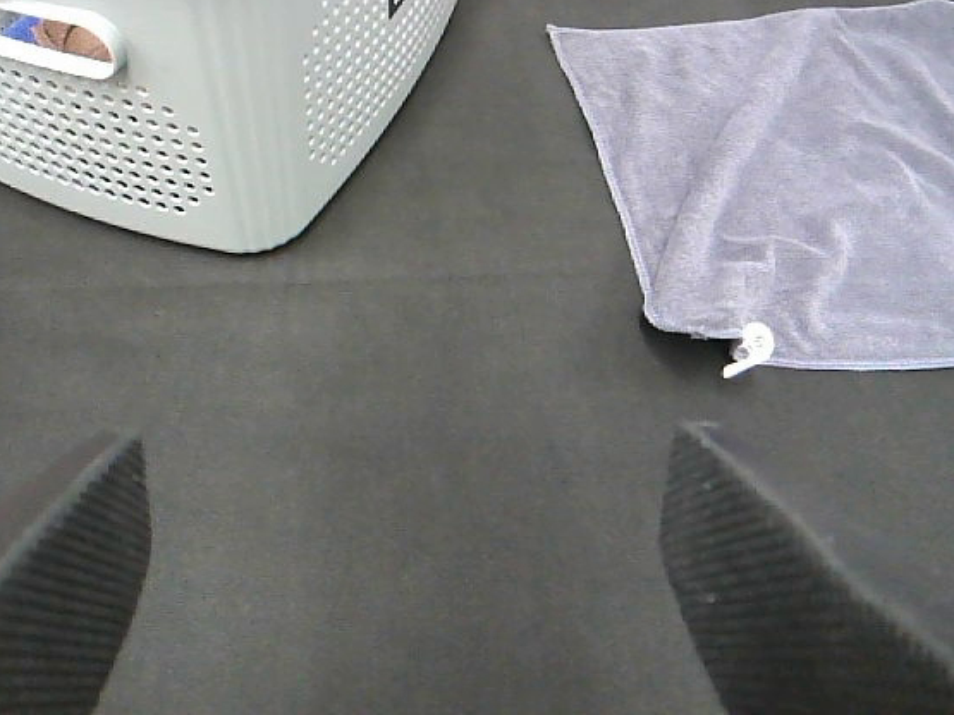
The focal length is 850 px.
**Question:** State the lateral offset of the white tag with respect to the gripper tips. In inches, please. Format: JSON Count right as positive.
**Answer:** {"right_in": 7}

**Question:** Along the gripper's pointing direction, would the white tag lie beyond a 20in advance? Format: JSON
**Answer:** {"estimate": false}

